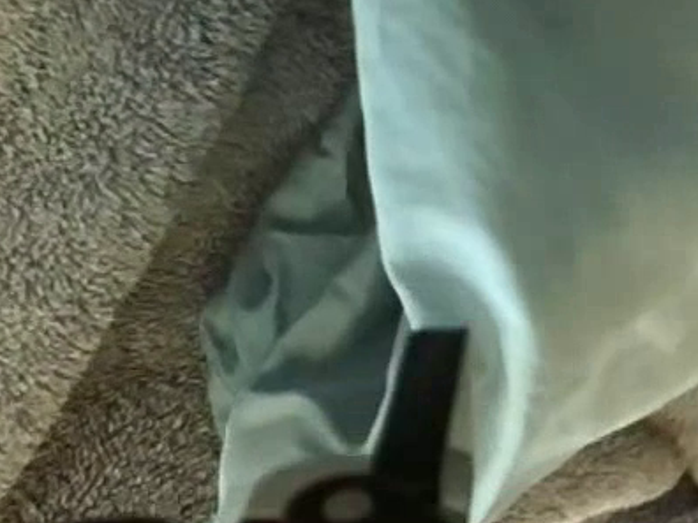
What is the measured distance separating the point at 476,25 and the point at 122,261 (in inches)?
3.55

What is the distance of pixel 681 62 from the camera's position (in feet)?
0.92

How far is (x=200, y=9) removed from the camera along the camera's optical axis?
0.27 meters

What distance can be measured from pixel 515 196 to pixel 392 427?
0.442 ft

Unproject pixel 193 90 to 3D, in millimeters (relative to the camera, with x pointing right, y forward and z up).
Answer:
(-31, 278, 36)

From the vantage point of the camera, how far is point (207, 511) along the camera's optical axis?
1.051 feet

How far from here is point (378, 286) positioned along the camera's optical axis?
32.2 centimetres

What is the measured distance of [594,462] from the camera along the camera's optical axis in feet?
1.24

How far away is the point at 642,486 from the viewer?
1.280 feet

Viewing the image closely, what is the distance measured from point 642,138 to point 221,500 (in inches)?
5.16

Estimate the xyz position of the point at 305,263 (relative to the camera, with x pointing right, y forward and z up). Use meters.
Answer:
(-0.010, 0.325, 0.000)

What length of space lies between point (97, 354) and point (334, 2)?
0.326 feet

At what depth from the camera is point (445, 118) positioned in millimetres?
259

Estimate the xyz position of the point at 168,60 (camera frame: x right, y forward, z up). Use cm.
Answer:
(-3.6, 27.4, 4.1)

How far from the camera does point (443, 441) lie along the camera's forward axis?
129 mm

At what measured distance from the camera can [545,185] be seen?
265mm
